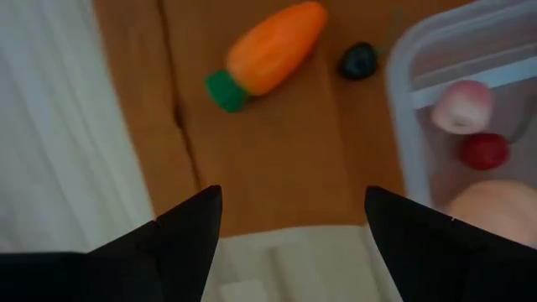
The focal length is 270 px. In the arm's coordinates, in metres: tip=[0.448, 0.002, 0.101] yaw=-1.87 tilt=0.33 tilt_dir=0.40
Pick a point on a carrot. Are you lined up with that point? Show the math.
Carrot: at (268, 50)
Spot straight below the gripper: (312, 165)
Gap right in the image ~ -0.026 m
Gap up in the image ~ 0.077 m
Image right, in the arm's axes = (cos(yaw), sin(yaw)) = (cos(-1.87), sin(-1.87)) = (-0.295, -0.956)
Image up, in the arm's axes = (-sin(yaw), cos(yaw)) = (0.956, -0.295)
Move = gap right * image right + gap up * image up = -0.026 * (-0.295, -0.956) + 0.077 * (0.956, -0.295) = (0.081, 0.002) m
New position = tip + move = (0.448, 0.002) + (0.081, 0.002) = (0.529, 0.004) m
Distance to move = sqrt(0.081**2 + 0.002**2) = 0.081 m
Lined up (within 0.02 m)? 0.081 >= 0.02, so no
